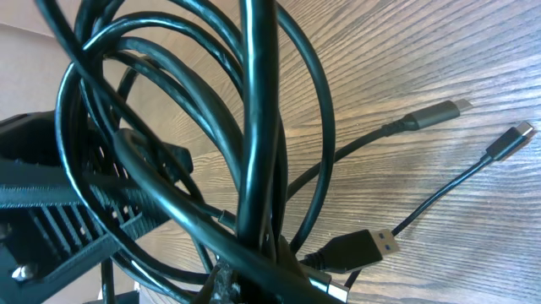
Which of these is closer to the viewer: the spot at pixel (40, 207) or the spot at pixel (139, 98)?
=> The spot at pixel (40, 207) is nearer the lens.
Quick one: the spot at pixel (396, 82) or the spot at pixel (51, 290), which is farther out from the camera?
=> Probably the spot at pixel (396, 82).
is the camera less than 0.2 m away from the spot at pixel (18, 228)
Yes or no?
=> Yes.
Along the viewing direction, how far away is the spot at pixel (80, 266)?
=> The camera is 0.115 m from the spot at pixel (80, 266).
